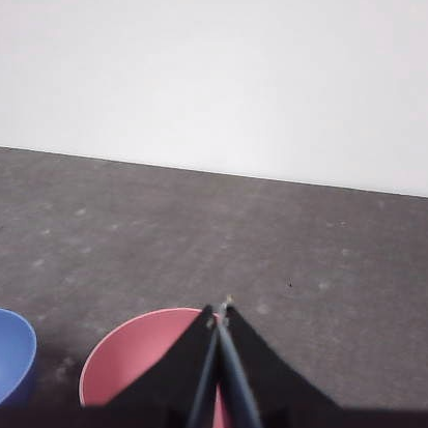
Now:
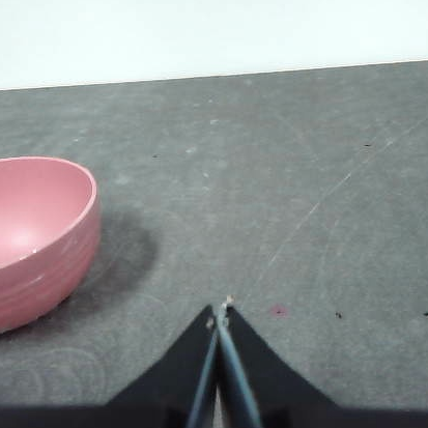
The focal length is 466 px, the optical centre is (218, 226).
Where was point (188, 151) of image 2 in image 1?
[320, 286]
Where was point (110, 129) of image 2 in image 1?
[252, 239]
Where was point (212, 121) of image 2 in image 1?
[345, 251]
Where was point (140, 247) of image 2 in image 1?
hidden
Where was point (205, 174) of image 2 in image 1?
[336, 321]
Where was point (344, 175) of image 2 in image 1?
out of view
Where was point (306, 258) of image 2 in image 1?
out of view
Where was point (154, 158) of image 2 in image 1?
[291, 287]
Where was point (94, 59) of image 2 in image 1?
[243, 156]
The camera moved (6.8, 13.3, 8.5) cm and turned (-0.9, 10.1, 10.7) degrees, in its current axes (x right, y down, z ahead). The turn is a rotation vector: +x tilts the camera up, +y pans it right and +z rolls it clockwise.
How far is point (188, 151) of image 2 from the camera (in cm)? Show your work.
Match in image 1: (320, 286)
Lens distortion: small
With the camera's turn undone = (320, 286) rotated by (0.9, -10.1, -10.7) degrees = (245, 265)
Parallax in y = 265 − 151 = 114 px
Pixels from centre = 265 − 226 = 39 px
Depth = (focal length × move down − pixels from centre × move ahead) ÷ parallax = (466 × 13.3 − 39 × 8.5) ÷ 114 = (6197.8 − 331.5) ÷ 114 = 5866.3 ÷ 114 = 51.5 cm
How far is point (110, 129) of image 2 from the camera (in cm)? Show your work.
Match in image 1: (252, 239)
Lens distortion: small
With the camera's turn undone = (252, 239) rotated by (0.9, -10.1, -10.7) degrees = (171, 233)
Parallax in y = 233 − 129 = 104 px
Pixels from centre = 233 − 226 = 7 px
Depth = (focal length × move down − pixels from centre × move ahead) ÷ parallax = (466 × 13.3 − 7 × 8.5) ÷ 104 = (6197.8 − 59.5) ÷ 104 = 6138.3 ÷ 104 = 59.0 cm
